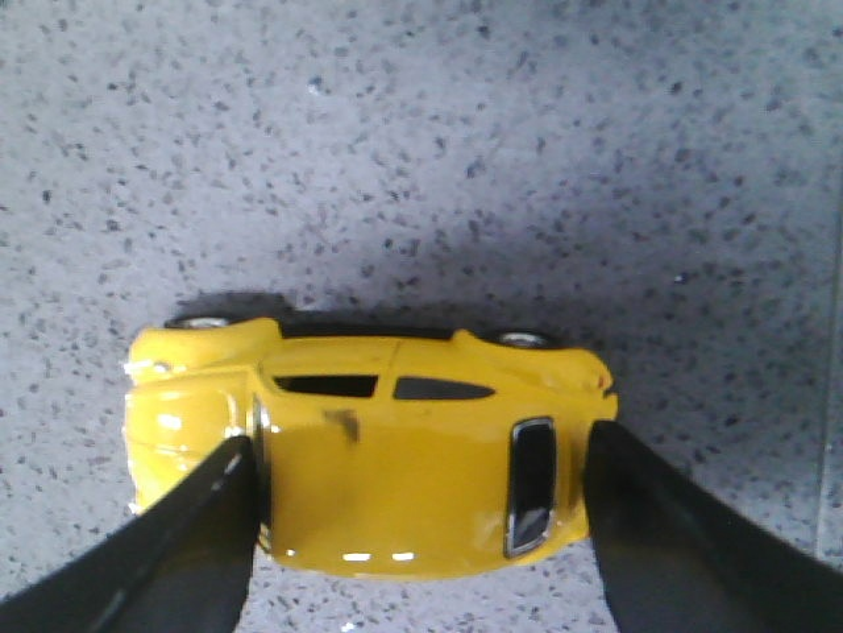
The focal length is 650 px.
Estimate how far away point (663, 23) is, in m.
0.133
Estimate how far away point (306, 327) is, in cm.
14.9
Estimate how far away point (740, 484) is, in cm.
14.8
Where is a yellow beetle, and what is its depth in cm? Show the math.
Position in the image: (419, 458)
Edge pixels: (360, 577), (374, 333)
Apparent span = √((374 - 360)² + (577 - 333)²) = 244 px
Actual span ≈ 4.6 cm
Depth = focal length · actual span / apparent span = 650 · 4.6 / 244 = 12.3 cm
